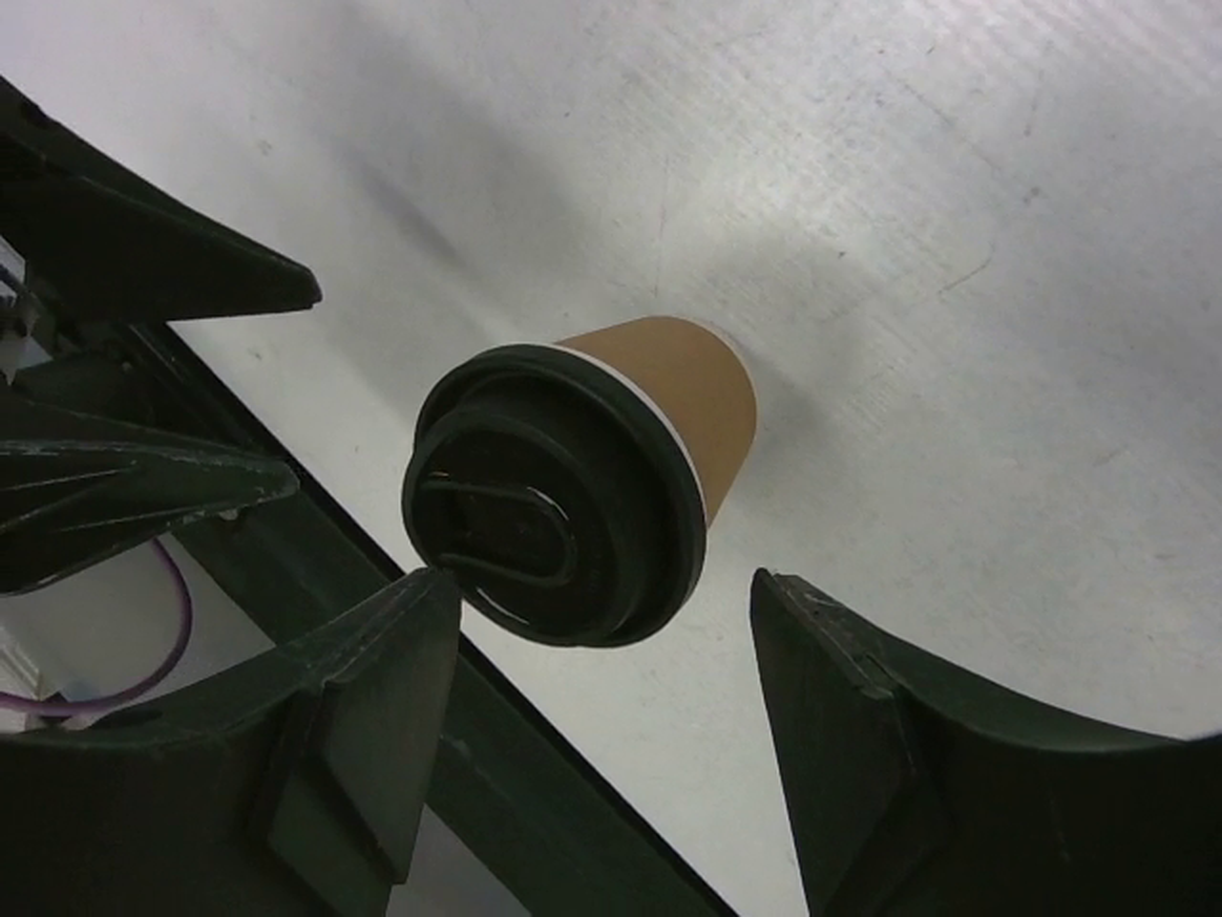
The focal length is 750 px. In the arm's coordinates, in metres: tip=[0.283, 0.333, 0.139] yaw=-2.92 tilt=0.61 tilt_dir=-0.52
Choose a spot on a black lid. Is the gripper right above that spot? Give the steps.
Black lid: pixel (554, 495)
Spot straight below the gripper: (670, 466)
Offset right in the picture ≈ -0.023 m
Offset up in the picture ≈ -0.007 m
Picture right, in the arm's axes = (cos(yaw), sin(yaw)) = (cos(-2.92), sin(-2.92)) = (-0.976, -0.220)
Picture up, in the arm's axes = (-sin(yaw), cos(yaw)) = (0.220, -0.976)
Move = offset right × picture right + offset up × picture up = -0.023 × (-0.976, -0.220) + (-0.007) × (0.220, -0.976) = (0.021, 0.012) m
Target = tip + move = (0.283, 0.333) + (0.021, 0.012) = (0.304, 0.345) m
Distance to move = √(0.021² + 0.012²) = 0.024 m
Lined up (within 0.02 m)? 0.024 ≥ 0.02, so no
